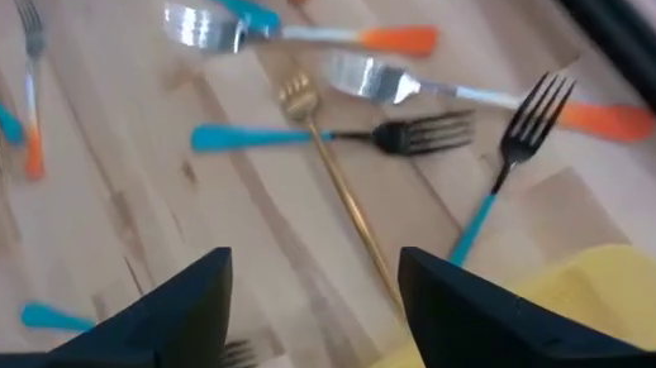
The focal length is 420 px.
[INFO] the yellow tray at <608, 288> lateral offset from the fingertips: Right: 0.18m.
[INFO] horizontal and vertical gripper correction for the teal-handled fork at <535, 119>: Right: 0.15m, up: 0.01m.
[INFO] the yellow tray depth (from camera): 0.24m.
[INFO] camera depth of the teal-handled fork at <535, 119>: 0.26m.
